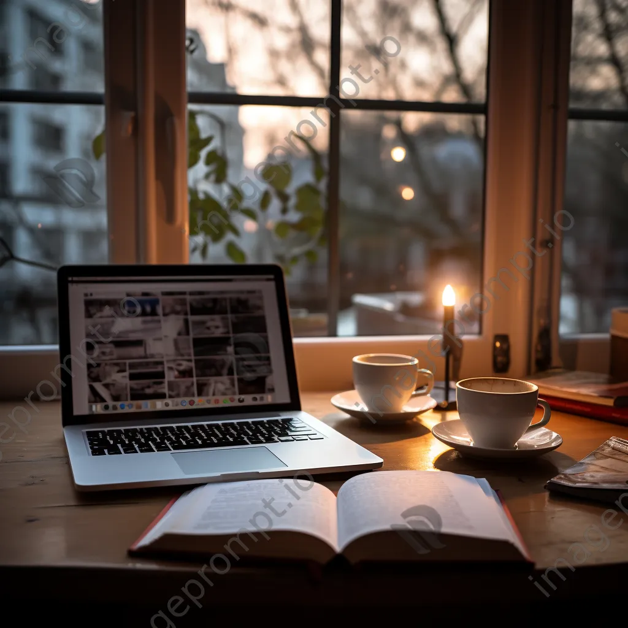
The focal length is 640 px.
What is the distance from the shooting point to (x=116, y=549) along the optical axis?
2.05 feet

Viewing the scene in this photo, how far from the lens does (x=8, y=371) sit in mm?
1315

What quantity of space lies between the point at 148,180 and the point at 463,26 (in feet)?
2.74

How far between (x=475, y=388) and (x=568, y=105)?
0.90 meters

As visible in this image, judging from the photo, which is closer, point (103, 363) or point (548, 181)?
point (103, 363)

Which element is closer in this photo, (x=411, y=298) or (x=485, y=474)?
(x=485, y=474)

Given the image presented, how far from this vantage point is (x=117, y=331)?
110cm

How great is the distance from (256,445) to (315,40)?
0.97 m

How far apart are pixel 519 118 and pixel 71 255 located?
1056mm

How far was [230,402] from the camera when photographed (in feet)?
3.67

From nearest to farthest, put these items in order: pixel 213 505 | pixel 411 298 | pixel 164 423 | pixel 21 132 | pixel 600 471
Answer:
pixel 213 505 < pixel 600 471 < pixel 164 423 < pixel 21 132 < pixel 411 298

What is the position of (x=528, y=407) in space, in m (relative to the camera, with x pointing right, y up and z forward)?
(0.30, -0.13, 0.88)

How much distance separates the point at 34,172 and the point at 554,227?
3.83 ft

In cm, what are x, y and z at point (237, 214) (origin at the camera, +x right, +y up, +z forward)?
(-18, 23, 147)

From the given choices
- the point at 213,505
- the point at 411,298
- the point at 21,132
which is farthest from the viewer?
the point at 411,298

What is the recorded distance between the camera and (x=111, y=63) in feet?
4.27

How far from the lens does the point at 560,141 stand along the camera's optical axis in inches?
58.1

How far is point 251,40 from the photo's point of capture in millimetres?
1436

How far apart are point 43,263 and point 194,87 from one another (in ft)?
1.67

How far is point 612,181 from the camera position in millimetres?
1611

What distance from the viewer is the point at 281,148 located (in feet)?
4.81

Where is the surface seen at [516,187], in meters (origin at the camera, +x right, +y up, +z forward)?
(0.47, 0.30, 1.49)

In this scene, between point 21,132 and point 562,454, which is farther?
point 21,132
